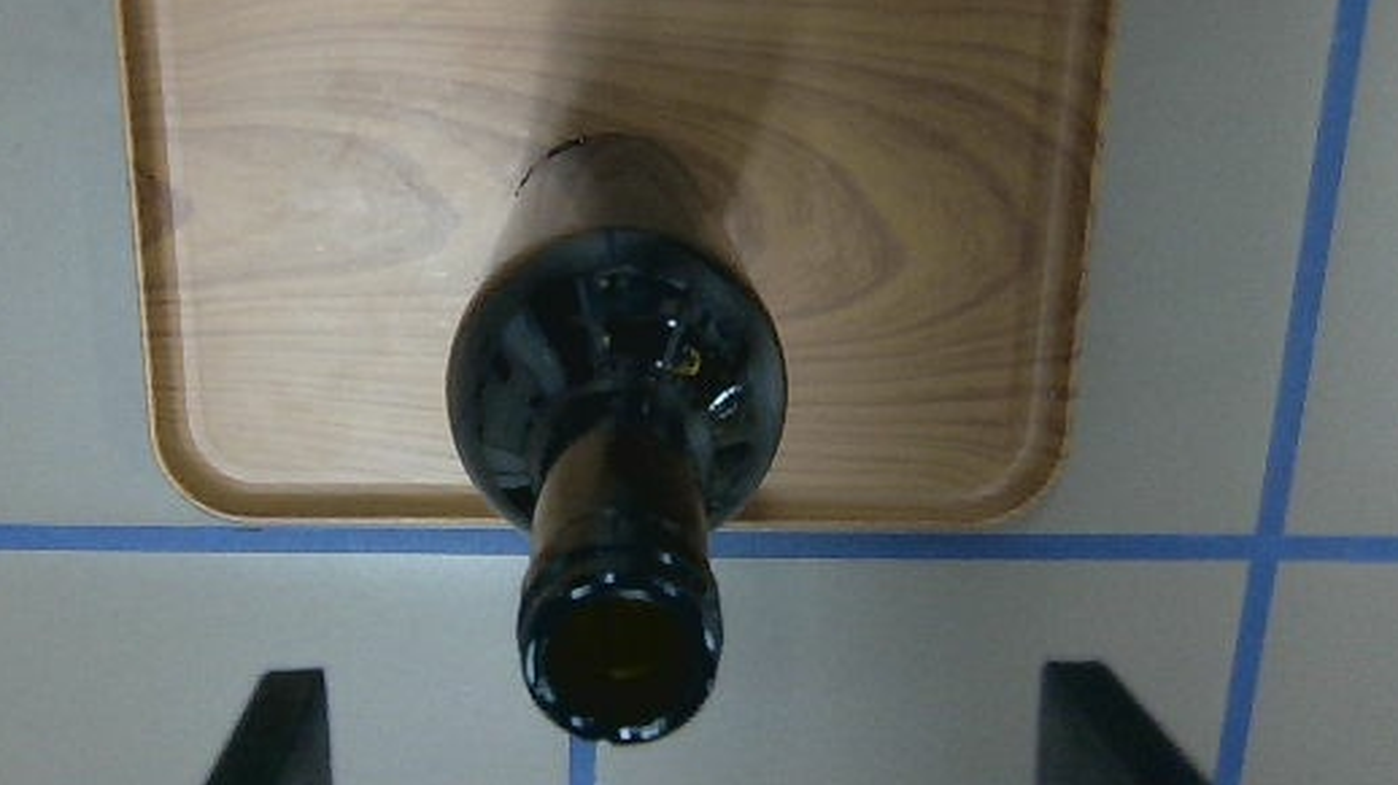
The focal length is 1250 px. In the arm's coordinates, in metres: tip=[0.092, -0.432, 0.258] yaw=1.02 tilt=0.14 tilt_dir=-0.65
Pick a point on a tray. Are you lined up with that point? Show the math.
Tray: pixel (862, 36)
Where the gripper would land: (672, 665)
Offset right in the picture ≈ 0.074 m
Offset up in the picture ≈ 0.065 m
Picture right, in the arm's axes = (cos(yaw), sin(yaw)) = (cos(1.02), sin(1.02)) = (0.523, 0.852)
Picture up, in the arm's axes = (-sin(yaw), cos(yaw)) = (-0.852, 0.523)
Move = offset right × picture right + offset up × picture up = 0.074 × (0.523, 0.852) + 0.065 × (-0.852, 0.523) = (-0.017, 0.097) m
New position = tip + move = (0.092, -0.432) + (-0.017, 0.097) = (0.075, -0.335) m
Distance to move = √((-0.017)² + 0.097²) = 0.098 m
Lined up (within 0.02 m)? 0.098 ≥ 0.02, so no
